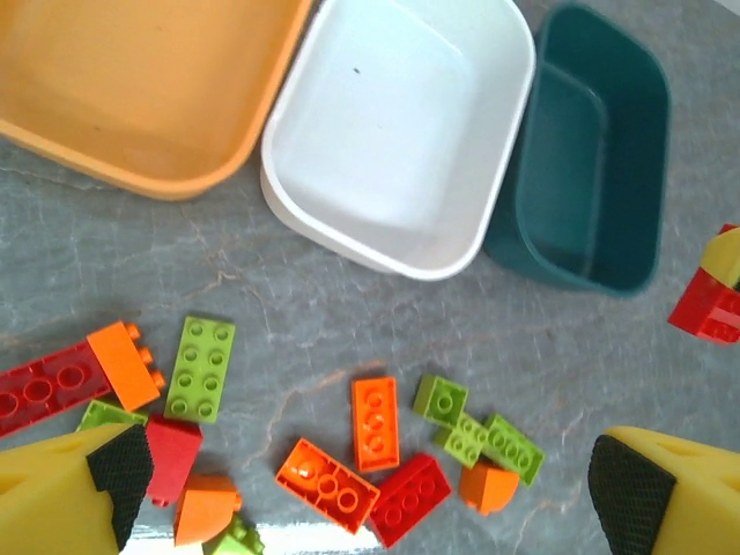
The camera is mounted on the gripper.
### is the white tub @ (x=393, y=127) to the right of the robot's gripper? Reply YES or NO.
YES

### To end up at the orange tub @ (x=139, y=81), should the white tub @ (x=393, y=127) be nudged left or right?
left

